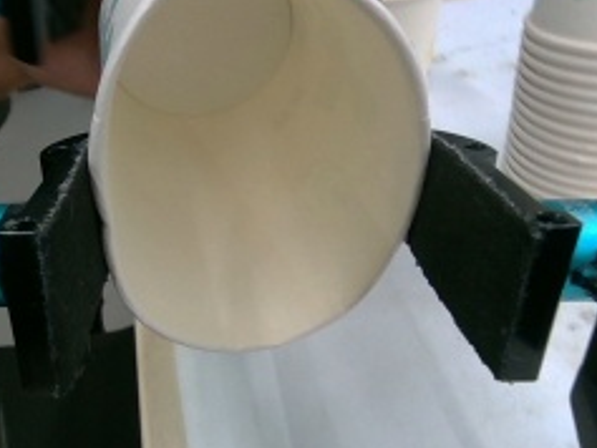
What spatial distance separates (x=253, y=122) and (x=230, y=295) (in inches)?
2.39

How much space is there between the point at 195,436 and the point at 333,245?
0.111 meters

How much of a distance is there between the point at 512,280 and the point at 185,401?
0.156 metres

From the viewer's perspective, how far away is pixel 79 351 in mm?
84

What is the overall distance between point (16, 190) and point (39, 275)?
5.921 ft

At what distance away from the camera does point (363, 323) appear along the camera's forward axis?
0.769 feet

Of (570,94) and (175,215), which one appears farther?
(570,94)

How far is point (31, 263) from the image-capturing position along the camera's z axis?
0.070 meters

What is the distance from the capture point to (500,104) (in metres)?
0.383

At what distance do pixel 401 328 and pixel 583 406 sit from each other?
147mm

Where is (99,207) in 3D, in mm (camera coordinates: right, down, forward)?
(-34, -3, 90)

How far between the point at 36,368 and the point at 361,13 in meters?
0.077

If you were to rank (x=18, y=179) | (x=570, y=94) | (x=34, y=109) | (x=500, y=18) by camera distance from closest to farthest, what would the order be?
1. (x=570, y=94)
2. (x=500, y=18)
3. (x=18, y=179)
4. (x=34, y=109)

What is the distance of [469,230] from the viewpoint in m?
0.095

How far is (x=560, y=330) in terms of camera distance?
226mm

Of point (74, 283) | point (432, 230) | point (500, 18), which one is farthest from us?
point (500, 18)

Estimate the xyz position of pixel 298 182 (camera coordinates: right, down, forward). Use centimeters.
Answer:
(0.0, -1.1, 14.1)

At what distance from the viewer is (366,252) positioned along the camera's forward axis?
4.60 inches

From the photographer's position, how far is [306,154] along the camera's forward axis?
140mm

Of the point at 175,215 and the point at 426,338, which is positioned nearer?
the point at 175,215

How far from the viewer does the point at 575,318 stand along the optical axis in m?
0.231

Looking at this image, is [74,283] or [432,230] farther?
[432,230]

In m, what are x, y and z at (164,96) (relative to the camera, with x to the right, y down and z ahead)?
(-0.038, -0.036, 0.152)
